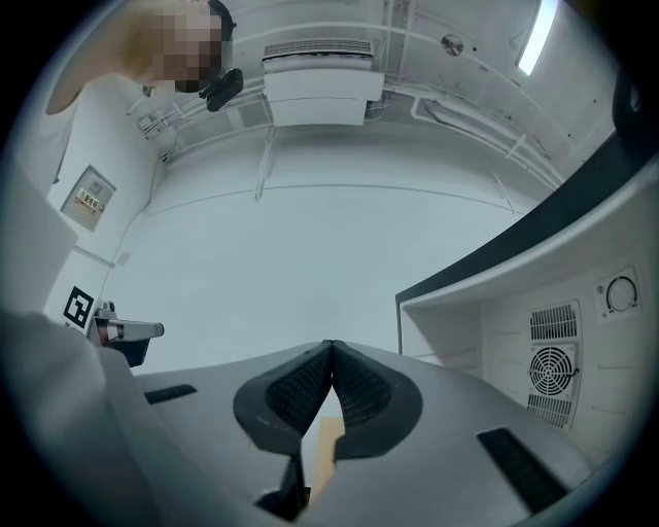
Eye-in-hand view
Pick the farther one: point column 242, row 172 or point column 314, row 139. point column 314, row 139
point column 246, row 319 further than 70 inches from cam no
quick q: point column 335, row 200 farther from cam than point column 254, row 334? yes
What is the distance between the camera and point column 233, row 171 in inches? 48.4 inches
